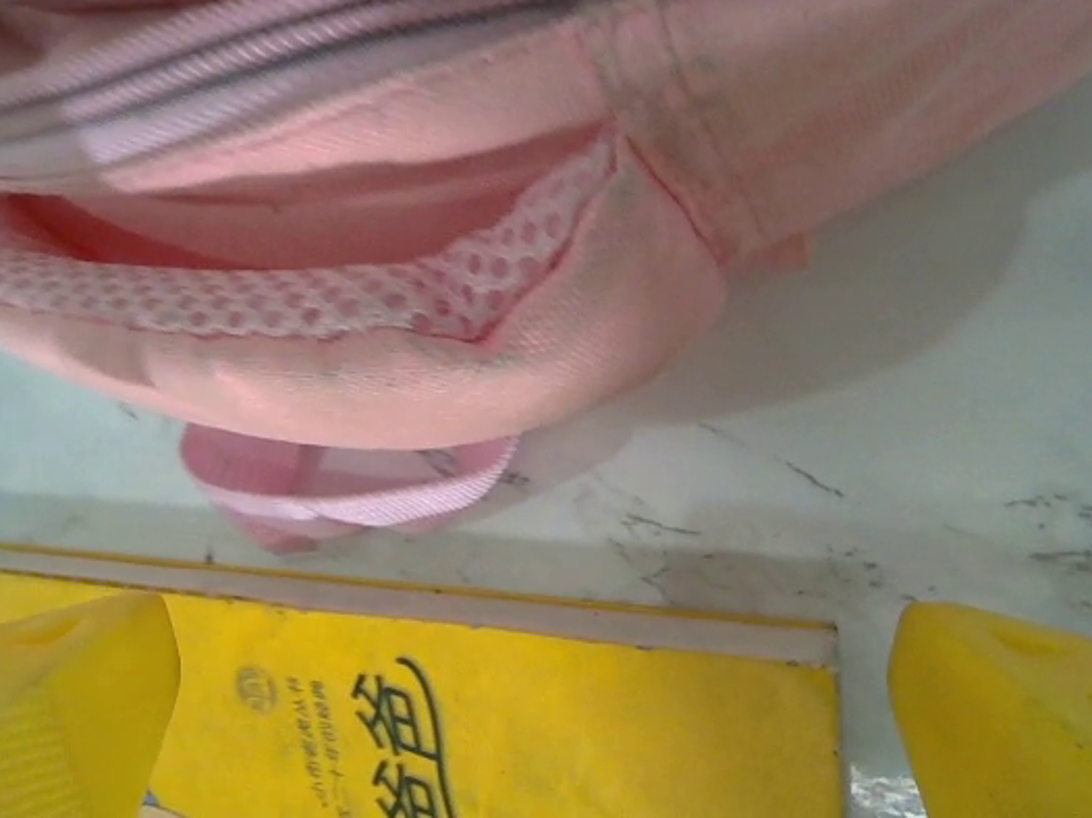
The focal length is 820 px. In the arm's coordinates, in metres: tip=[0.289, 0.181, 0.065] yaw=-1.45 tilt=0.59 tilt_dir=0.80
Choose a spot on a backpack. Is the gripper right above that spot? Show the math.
Backpack: pixel (605, 121)
Going straight down, the gripper lands at: (652, 540)
Error right in the image ≈ 0.008 m, ignoring height (the point only appears left of the landing spot because of the viewpoint)
Error up in the image ≈ 0.058 m
Image right, in the arm's axes = (cos(yaw), sin(yaw)) = (cos(-1.45), sin(-1.45)) = (0.121, -0.993)
Image up, in the arm's axes = (-sin(yaw), cos(yaw)) = (0.993, 0.121)
Move = error right × image right + error up × image up = 0.008 × (0.121, -0.993) + 0.058 × (0.993, 0.121) = (0.059, -0.001) m
New position = tip + move = (0.289, 0.181) + (0.059, -0.001) = (0.348, 0.180) m
Length of the move = √(0.059² + (-0.001)²) = 0.059 m
Lined up (within 0.02 m)? 0.059 ≥ 0.02, so no
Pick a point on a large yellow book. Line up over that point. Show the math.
Large yellow book: pixel (337, 698)
Going straight down, the gripper lands at: (652, 540)
Error right in the image ≈ -0.055 m
Error up in the image ≈ -0.031 m
Image right, in the arm's axes = (cos(yaw), sin(yaw)) = (cos(-1.45), sin(-1.45)) = (0.121, -0.993)
Image up, in the arm's axes = (-sin(yaw), cos(yaw)) = (0.993, 0.121)
Move = error right × image right + error up × image up = -0.055 × (0.121, -0.993) + (-0.031) × (0.993, 0.121) = (-0.037, 0.051) m
New position = tip + move = (0.289, 0.181) + (-0.037, 0.051) = (0.252, 0.232) m
Length of the move = √((-0.037)² + 0.051²) = 0.063 m
Lined up already (within 0.02 m)? 0.063 ≥ 0.02, so no
